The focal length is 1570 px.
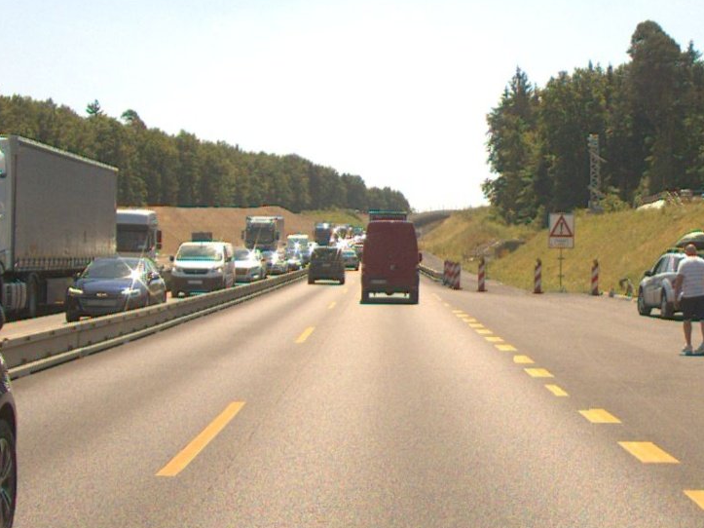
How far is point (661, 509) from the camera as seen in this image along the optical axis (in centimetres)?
986

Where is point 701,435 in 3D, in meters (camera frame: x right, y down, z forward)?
(3.16, 1.48, 14.08)

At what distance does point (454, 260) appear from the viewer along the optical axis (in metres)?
75.6

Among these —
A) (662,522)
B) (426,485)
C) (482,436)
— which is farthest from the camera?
(482,436)

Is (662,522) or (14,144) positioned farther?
(14,144)

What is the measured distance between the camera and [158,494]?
1055 cm

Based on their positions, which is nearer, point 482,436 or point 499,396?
point 482,436

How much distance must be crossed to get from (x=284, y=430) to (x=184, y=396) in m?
3.61

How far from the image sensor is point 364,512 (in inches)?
381

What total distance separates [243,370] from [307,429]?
737 centimetres

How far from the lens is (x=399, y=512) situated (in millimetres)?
9670

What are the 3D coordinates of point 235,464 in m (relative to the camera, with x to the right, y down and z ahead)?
(-0.87, 1.43, 11.87)

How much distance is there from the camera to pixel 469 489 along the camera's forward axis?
34.8 feet

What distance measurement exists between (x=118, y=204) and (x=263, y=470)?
125 ft

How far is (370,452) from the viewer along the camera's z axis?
12.8m

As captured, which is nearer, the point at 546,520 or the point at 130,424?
the point at 546,520

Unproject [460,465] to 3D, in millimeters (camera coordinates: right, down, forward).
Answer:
(822, 1460, 11950)

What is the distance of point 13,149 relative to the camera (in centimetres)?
3557

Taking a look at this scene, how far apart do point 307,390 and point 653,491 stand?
27.0ft

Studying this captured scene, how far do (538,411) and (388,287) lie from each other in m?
35.5

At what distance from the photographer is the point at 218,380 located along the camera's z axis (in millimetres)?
19889

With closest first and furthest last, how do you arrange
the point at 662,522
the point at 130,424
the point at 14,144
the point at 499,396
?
the point at 662,522
the point at 130,424
the point at 499,396
the point at 14,144

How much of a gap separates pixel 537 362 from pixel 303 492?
1342cm
